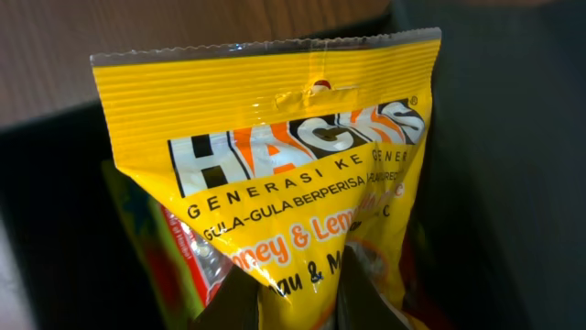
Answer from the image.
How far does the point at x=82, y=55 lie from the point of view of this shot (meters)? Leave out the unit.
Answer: 0.195
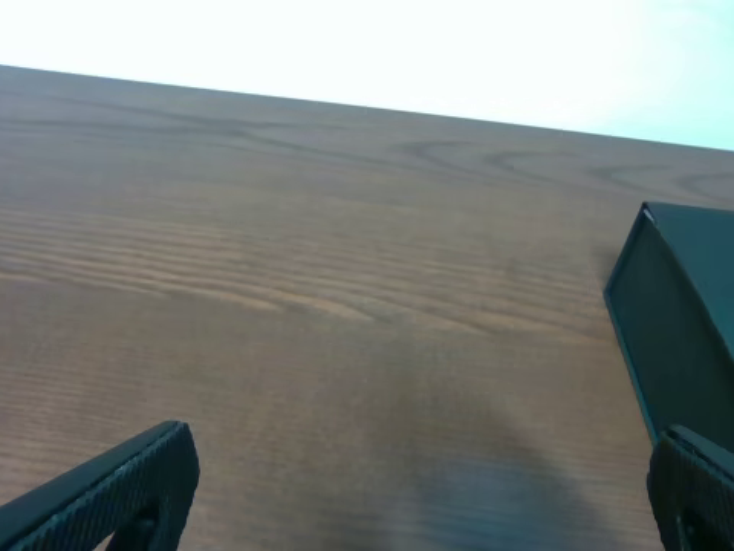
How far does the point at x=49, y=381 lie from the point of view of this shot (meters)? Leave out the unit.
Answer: 0.294
